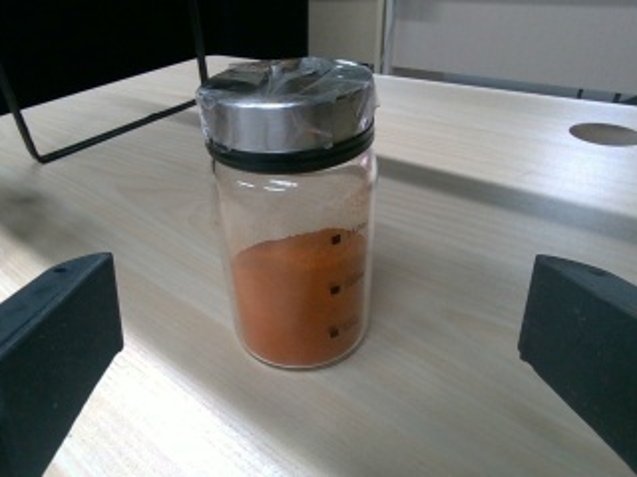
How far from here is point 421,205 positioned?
340 millimetres

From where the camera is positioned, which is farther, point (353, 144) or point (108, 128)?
point (108, 128)

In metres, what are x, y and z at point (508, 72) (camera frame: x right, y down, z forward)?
(0.645, -0.569, 1.535)

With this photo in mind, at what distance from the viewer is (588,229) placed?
30.9cm

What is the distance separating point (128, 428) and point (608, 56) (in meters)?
1.638

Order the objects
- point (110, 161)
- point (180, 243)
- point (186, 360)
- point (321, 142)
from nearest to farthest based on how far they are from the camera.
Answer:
point (321, 142) → point (186, 360) → point (180, 243) → point (110, 161)

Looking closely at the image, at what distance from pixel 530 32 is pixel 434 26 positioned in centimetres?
31.6

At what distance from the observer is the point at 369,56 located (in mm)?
1761

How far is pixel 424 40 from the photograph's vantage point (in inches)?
64.48

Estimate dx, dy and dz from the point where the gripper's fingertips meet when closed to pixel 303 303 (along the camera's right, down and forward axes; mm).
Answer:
(-5, 21, 75)

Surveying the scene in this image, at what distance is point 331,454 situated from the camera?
0.176m

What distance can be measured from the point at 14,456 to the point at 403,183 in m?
0.342

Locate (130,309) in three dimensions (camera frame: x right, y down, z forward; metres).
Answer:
(-0.111, 0.042, 0.246)

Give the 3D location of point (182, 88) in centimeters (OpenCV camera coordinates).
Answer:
(-20.7, -22.7, 63.7)

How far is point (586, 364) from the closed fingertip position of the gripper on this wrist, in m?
0.060

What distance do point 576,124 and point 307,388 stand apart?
436 millimetres

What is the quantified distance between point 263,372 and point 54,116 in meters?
0.516

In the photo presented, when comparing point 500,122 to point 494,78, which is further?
point 494,78

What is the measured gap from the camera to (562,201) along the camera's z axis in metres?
0.341

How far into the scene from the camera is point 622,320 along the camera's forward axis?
0.254 ft

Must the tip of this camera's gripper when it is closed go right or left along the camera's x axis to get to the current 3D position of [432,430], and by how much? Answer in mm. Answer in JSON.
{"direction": "right", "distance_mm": 49}

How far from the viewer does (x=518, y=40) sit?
147.5cm

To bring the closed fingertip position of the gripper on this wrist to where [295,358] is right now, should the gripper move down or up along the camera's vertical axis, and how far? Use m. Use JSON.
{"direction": "down", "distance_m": 0.050}

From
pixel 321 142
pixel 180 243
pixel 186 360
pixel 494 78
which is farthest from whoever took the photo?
pixel 494 78

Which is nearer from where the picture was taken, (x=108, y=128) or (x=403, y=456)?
(x=403, y=456)

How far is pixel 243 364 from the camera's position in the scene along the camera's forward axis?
0.213m
